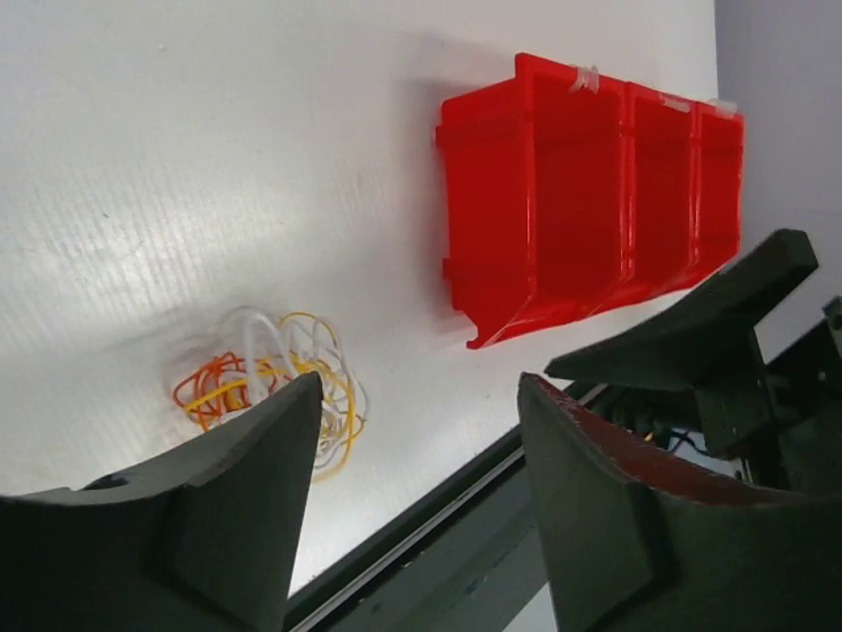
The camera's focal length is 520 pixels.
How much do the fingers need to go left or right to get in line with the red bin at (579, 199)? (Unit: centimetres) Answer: 12.3 cm to the right
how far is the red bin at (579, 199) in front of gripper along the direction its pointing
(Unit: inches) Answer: 9.8 in
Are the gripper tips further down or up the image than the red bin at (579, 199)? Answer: down
